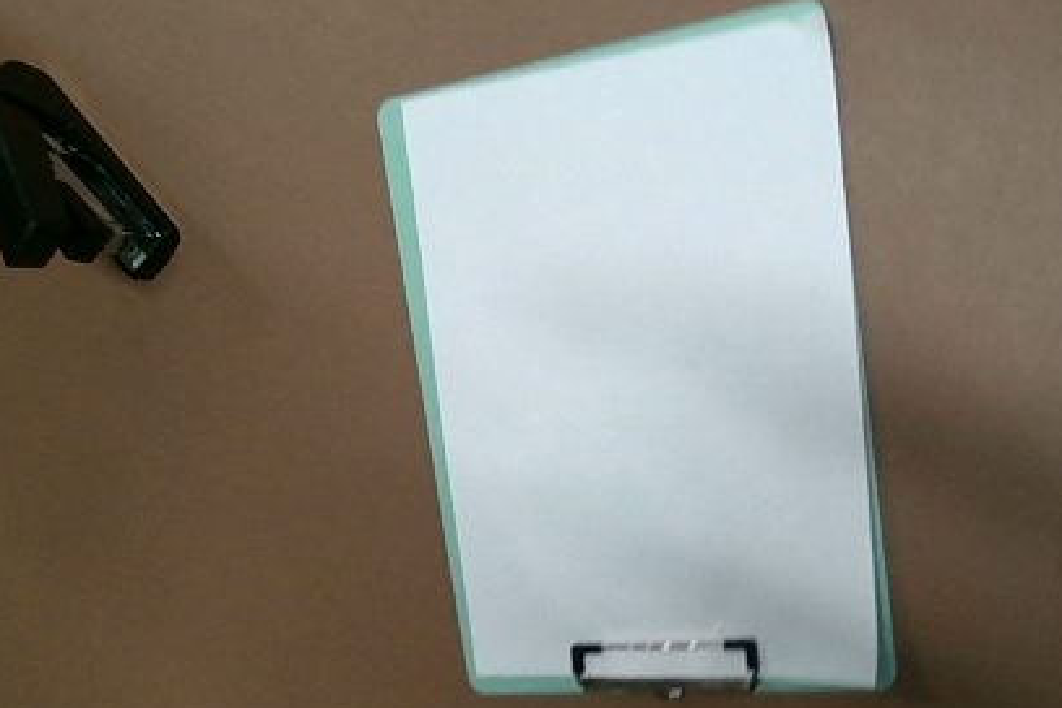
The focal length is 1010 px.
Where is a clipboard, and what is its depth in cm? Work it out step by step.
Location: (620, 219)
Edge pixels: (601, 47), (670, 694)
Apparent size = sqrt((670 - 601)^2 + (694 - 47)^2) = 651 px
Physical size: about 30.8 cm
Distance from the camera = focal length * physical size / apparent size = 1010 * 30.8 / 651 = 47.8 cm
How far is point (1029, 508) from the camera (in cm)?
43.3
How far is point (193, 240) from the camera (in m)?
0.555
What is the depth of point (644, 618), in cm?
49.7
